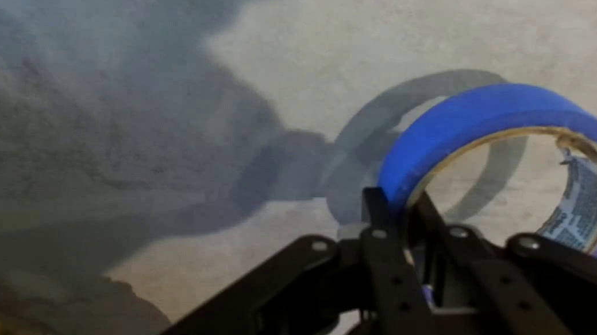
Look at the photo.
far object the point at (11, 228) vs the point at (352, 10) = The point at (11, 228)
the point at (530, 19) camera distance = 16.8 cm
the point at (373, 279) depth value = 9.8 cm
distance from the point at (248, 112) to the point at (530, 19) = 12.1 cm
Distance (the point at (11, 228), the point at (406, 113)) = 17.8 cm
depth to the point at (248, 112) = 17.3 cm
lens-to-point at (331, 121) distance = 18.1 cm
the point at (406, 113) depth from viewpoint = 18.5 cm
